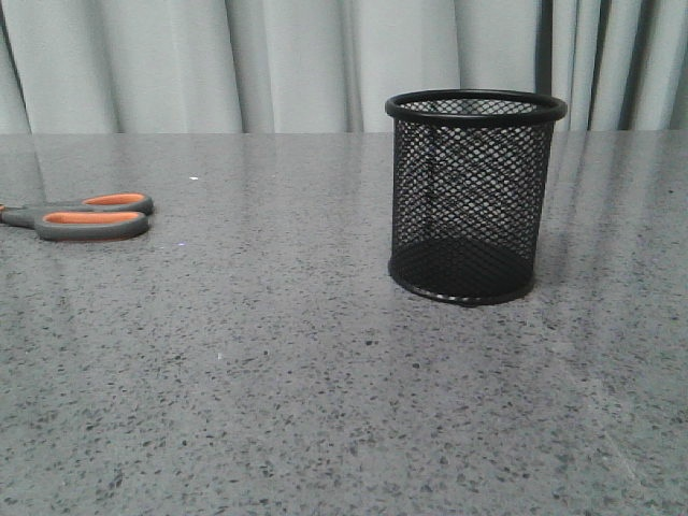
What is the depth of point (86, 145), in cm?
66.9
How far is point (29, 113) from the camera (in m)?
0.66
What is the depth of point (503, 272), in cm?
26.6
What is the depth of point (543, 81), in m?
0.77
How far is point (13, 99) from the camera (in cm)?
65.0
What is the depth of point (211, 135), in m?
0.67
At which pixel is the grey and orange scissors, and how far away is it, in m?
(109, 216), 0.374 m
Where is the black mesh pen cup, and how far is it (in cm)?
(470, 189), 24.9 cm
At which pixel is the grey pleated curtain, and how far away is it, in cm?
(67, 66), 63.7 cm
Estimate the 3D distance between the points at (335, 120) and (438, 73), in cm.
13.7
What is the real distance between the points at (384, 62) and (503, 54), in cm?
15.7
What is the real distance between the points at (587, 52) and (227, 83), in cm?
44.4
